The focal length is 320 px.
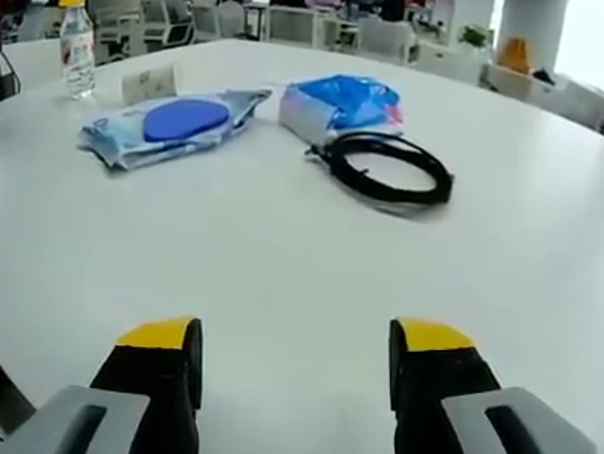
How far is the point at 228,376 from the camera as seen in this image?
0.143m

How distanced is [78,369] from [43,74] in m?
2.378

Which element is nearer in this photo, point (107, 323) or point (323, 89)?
point (107, 323)

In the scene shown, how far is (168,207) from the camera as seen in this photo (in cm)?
23.8

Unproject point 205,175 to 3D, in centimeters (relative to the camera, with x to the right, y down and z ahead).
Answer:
(-8.7, -4.6, 28.2)

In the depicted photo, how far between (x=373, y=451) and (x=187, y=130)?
32.8 centimetres

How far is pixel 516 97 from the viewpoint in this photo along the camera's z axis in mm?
2607

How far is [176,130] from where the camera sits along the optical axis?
31.9 centimetres

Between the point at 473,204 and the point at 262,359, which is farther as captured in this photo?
the point at 473,204

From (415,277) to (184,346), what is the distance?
165mm

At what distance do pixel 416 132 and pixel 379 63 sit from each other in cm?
65.3

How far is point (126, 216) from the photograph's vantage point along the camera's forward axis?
22.2 centimetres

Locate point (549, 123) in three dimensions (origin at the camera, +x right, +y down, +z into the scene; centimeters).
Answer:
(74.2, -27.2, 71.6)

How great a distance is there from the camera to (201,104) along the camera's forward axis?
1.196 ft

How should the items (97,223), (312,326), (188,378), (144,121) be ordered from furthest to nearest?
(144,121)
(97,223)
(312,326)
(188,378)

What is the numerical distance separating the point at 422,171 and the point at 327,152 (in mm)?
110

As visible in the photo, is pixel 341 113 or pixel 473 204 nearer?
pixel 473 204

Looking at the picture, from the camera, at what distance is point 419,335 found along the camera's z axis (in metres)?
0.098

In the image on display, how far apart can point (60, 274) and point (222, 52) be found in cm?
84.8

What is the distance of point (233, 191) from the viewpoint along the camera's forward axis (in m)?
0.266

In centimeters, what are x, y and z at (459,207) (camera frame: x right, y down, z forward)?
(15.3, -1.5, 28.9)

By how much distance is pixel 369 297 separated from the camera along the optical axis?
0.195m

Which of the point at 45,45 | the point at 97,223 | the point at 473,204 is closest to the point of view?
the point at 97,223
